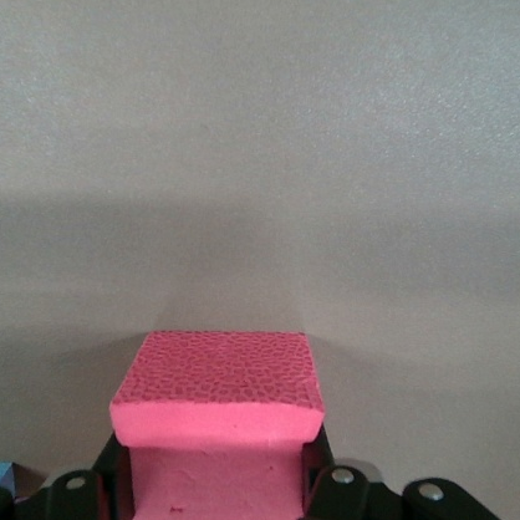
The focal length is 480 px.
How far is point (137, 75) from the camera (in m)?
0.167
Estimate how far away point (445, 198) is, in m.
0.177
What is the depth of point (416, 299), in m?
0.184
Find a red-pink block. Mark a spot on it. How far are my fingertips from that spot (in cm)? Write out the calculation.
Where the fingertips would meet: pixel (221, 434), depth ≈ 16.4 cm
Red-pink block: pixel (198, 388), depth ≈ 13.5 cm
Forward = object depth − fingertip depth = 13.5 − 16.4 = -2.9 cm
Right of the fingertips ≈ -0.5 cm
Down from the fingertips ≈ -2.3 cm
Total distance = √(forward² + right² + down²) = √((-2.9)² + (-0.5)² + (-2.3)²) = 3.7 cm
